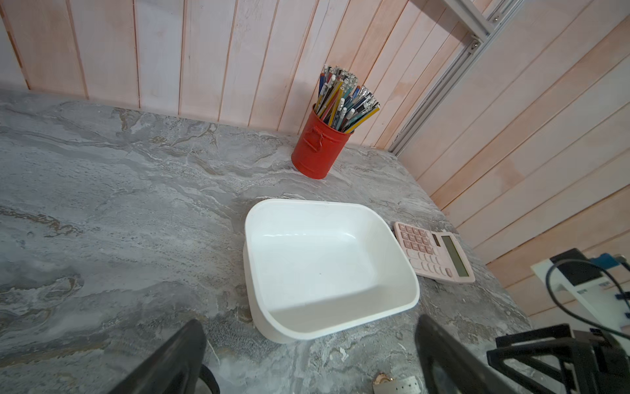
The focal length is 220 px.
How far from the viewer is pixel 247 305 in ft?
0.857

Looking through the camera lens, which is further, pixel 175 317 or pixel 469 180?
pixel 469 180

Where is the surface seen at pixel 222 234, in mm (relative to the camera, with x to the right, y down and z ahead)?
(-119, 42, 304)

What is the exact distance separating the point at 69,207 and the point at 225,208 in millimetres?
165

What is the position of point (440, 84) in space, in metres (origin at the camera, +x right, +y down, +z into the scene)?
(0.398, -0.334, 0.672)

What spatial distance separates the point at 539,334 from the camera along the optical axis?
25.2 centimetres

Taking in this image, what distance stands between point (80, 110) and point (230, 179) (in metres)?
0.233

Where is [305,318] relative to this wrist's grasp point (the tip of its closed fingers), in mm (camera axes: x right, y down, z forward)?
(-5, 87, 181)

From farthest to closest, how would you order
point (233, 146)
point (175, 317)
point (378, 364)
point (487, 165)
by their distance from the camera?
point (487, 165) → point (233, 146) → point (378, 364) → point (175, 317)

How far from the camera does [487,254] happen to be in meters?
0.624

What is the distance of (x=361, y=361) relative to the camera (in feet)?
0.908

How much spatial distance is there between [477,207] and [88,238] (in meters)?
0.828

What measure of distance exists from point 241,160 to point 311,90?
24.9 centimetres

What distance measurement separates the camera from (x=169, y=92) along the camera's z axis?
0.414m

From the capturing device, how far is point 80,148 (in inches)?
11.50

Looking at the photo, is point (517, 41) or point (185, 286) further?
point (517, 41)

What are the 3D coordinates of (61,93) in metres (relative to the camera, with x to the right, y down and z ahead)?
(-0.397, -0.162, 0.353)

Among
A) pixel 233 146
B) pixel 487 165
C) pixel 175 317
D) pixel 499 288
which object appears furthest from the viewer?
pixel 487 165

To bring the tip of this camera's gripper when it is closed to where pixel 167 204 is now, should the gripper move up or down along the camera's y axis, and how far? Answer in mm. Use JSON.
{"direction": "up", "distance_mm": 47}

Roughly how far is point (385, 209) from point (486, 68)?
1.573 feet

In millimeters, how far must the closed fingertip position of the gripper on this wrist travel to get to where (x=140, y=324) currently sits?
206

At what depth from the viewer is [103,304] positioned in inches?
8.16

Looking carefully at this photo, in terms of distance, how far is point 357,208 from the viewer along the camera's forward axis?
36.1 centimetres

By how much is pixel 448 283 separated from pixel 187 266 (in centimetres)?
47.8

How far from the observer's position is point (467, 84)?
63.8cm

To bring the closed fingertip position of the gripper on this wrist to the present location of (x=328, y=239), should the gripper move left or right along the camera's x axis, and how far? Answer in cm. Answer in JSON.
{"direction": "right", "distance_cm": 3.1}

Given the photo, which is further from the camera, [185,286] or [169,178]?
[169,178]
